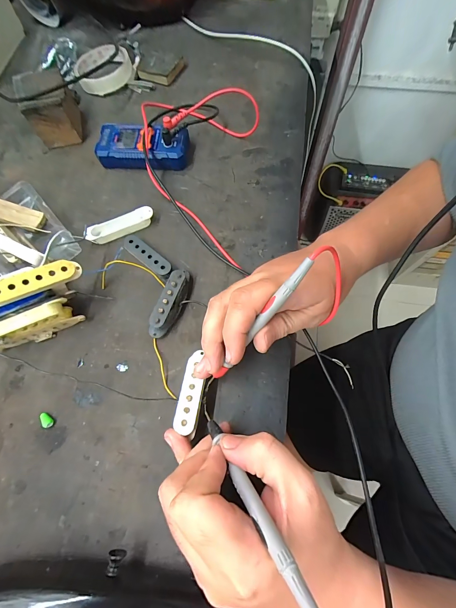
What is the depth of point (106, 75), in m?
0.402
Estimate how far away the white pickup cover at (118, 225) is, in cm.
32.3
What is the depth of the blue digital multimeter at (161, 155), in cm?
35.3
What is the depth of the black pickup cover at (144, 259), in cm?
30.6
